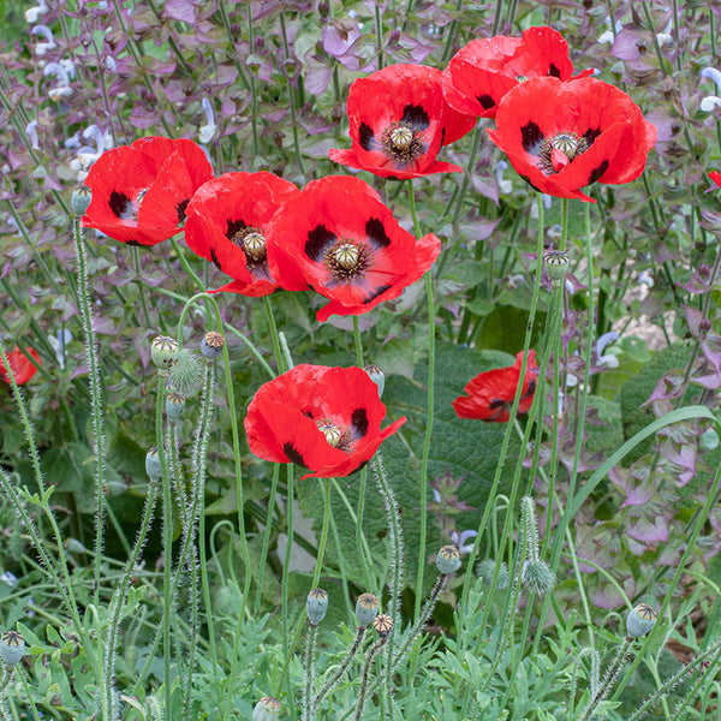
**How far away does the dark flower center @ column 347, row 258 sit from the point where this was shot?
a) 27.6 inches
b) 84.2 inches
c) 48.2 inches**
a

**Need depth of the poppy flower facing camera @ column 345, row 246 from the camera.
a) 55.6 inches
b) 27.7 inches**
b

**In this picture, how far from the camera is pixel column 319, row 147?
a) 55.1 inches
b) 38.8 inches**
b

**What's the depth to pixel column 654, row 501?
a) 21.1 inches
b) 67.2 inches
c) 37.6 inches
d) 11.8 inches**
c

